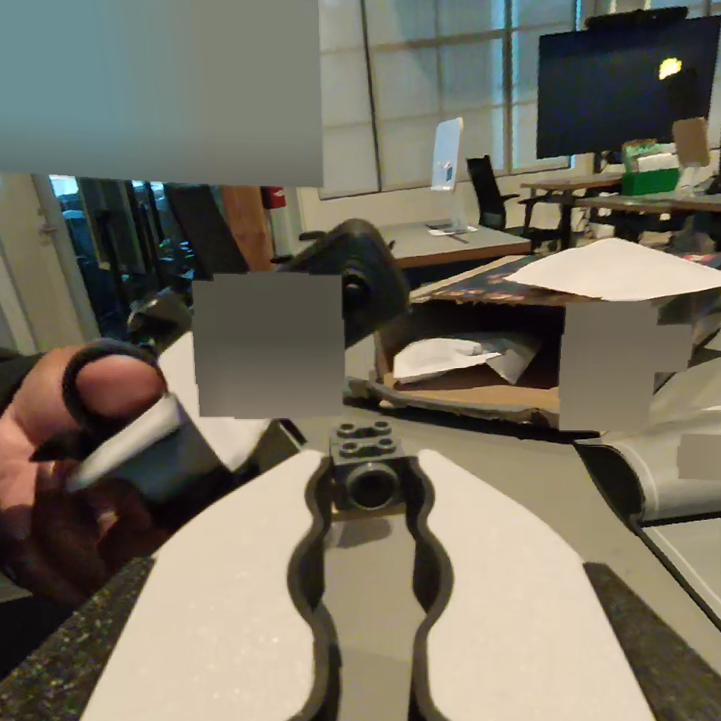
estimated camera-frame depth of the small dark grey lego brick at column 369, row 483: 127 mm
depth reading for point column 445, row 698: 65 mm
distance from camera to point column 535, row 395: 534 mm
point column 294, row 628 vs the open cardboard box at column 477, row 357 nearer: point column 294, row 628
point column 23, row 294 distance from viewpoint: 3502 mm
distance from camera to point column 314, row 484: 111 mm
